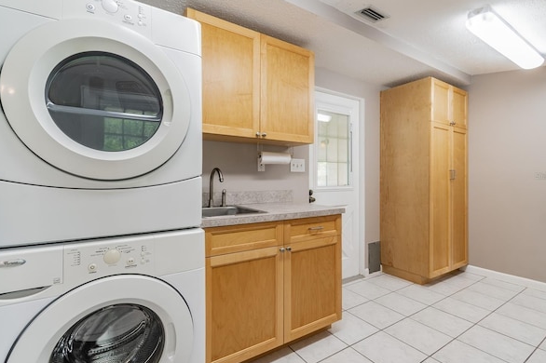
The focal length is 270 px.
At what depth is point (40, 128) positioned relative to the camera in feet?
2.70

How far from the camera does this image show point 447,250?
2907 millimetres

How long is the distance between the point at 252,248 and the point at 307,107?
1.17 meters

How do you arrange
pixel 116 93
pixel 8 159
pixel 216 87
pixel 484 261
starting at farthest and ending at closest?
pixel 484 261
pixel 216 87
pixel 116 93
pixel 8 159

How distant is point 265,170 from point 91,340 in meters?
1.54

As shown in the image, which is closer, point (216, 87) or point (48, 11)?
point (48, 11)

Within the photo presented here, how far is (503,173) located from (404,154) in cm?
111

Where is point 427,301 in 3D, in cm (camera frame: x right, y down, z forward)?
(140, 109, 246)

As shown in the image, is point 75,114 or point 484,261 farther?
point 484,261

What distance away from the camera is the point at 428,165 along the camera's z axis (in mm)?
2695

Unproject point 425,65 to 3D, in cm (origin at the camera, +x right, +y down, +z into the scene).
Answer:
(148, -113, 258)

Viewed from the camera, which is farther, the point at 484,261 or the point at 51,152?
the point at 484,261

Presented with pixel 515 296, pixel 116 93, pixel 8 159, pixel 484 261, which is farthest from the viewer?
pixel 484 261

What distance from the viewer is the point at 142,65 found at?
0.98 metres

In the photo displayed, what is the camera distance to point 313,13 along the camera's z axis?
67.7 inches

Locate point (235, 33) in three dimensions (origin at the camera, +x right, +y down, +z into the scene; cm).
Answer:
(-25, -97, 172)

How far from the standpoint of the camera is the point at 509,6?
1797mm

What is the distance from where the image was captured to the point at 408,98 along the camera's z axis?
2.87 metres

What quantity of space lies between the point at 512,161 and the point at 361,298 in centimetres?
222

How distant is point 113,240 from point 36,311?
10.9 inches

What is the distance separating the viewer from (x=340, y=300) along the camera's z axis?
1.92 meters

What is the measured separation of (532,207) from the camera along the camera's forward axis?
2765 mm

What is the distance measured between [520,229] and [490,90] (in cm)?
156
